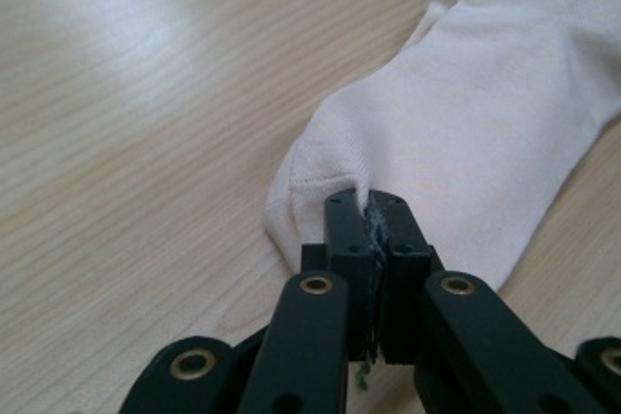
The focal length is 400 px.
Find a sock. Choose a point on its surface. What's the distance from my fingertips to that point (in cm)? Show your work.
Where the fingertips would meet: pixel (356, 244), depth ≈ 11.4 cm
Sock: pixel (463, 131), depth ≈ 14.6 cm
Ahead = object depth - fingertip depth = 14.6 - 11.4 = 3.2 cm
Right of the fingertips ≈ 4.2 cm
Down from the fingertips ≈ -4.0 cm
Straight-line distance = sqrt(ahead^2 + right^2 + down^2) = sqrt(3.2^2 + 4.2^2 + (-4.0)^2) = 6.6 cm
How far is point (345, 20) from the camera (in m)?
0.19
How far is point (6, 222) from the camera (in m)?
0.13
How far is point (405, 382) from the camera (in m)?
0.12
